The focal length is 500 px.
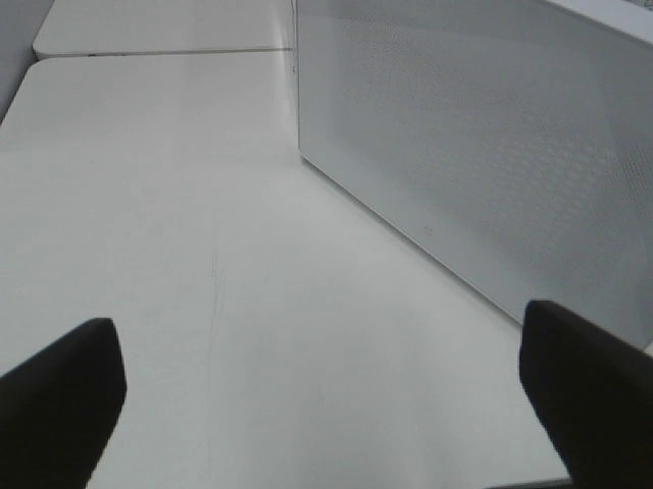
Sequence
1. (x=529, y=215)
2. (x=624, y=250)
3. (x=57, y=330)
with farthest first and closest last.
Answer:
(x=57, y=330) → (x=529, y=215) → (x=624, y=250)

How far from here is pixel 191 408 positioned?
0.367 metres

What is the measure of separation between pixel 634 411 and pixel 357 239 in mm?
384

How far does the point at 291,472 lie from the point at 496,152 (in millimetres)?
252

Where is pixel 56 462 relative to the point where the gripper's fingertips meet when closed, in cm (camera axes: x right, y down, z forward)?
(-4.9, 1.2, -2.8)

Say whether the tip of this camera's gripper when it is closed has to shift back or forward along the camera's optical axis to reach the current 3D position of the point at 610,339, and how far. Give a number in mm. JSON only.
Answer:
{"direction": "back", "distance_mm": 25}

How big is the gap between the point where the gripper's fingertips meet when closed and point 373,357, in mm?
285

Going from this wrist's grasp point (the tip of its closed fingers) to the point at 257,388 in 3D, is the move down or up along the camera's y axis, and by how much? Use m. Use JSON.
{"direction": "down", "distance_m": 0.092}

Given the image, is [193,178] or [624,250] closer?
[624,250]

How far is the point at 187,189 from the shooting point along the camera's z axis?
19.80 inches

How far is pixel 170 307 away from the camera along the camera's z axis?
41.8 centimetres

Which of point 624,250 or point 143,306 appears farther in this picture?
point 143,306

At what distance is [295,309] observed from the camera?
41.9 cm

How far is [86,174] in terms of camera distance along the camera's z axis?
51.4cm

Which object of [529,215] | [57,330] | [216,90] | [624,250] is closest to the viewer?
[624,250]

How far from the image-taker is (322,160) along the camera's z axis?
49.6cm

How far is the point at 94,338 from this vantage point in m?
0.107

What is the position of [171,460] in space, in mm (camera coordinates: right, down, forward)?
(-103, 162, 344)

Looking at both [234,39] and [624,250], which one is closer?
[624,250]

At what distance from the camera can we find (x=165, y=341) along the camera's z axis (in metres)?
0.399

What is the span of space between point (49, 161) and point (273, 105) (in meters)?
0.246

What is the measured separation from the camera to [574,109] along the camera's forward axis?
27.5 cm

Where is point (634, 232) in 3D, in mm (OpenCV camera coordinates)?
(174, 6, 286)

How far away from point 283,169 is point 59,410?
17.28 inches

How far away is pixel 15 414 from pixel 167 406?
0.310 m

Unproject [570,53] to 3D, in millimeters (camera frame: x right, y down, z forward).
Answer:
(126, -87, 260)

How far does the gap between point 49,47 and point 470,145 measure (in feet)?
1.908
